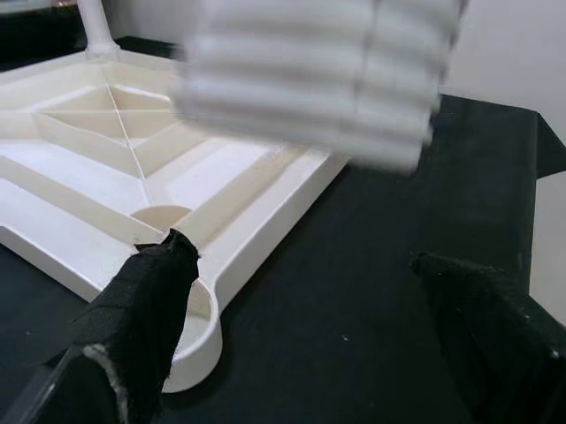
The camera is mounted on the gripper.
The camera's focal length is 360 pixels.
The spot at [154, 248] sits 9 centimeters from the camera.
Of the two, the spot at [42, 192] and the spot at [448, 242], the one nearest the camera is the spot at [448, 242].
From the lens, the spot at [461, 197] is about 30 centimeters away.
